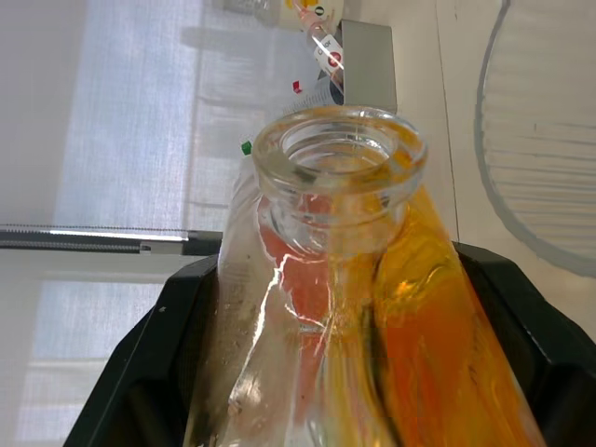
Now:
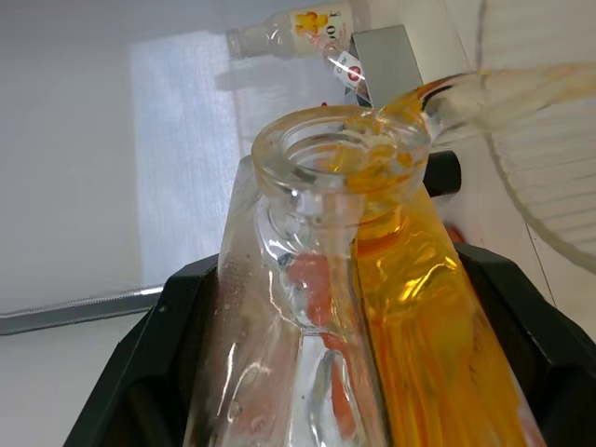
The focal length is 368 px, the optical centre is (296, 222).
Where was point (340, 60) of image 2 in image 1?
[323, 41]
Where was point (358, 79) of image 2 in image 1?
[336, 66]
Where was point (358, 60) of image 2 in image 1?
[341, 48]
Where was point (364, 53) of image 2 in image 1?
[347, 44]
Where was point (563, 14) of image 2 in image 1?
[540, 56]
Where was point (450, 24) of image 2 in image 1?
[436, 38]
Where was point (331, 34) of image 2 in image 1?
[319, 16]
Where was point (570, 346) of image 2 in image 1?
on the gripper
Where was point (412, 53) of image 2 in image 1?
[392, 56]
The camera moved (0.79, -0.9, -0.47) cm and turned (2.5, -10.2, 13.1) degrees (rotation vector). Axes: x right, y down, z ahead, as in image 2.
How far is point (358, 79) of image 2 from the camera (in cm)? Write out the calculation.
Match in image 1: (336, 66)
Lens distortion: small
With the camera's turn undone = (336, 66) rotated by (-2.5, 10.2, -13.1) degrees = (367, 68)
Shift in y = 68 - 79 = -11 px
Pixels from centre = 68 - 222 = -154 px
Depth = (focal length · move down - pixels from centre · move ahead) / shift = (368 · (-0.9) - (-154) · (-0.47)) / (-11) = (-331.2 - 72.38) / (-11) = -403.58 / (-11) = 36.7 cm
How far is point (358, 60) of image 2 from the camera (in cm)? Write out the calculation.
Match in image 1: (341, 48)
Lens distortion: small
With the camera's turn undone = (341, 48) rotated by (-2.5, 10.2, -13.1) degrees = (368, 49)
Shift in y = 49 - 60 = -11 px
Pixels from centre = 49 - 222 = -173 px
Depth = (focal length · move down - pixels from centre · move ahead) / shift = (368 · (-0.9) - (-173) · (-0.47)) / (-11) = (-331.2 - 81.31) / (-11) = -412.51 / (-11) = 37.5 cm
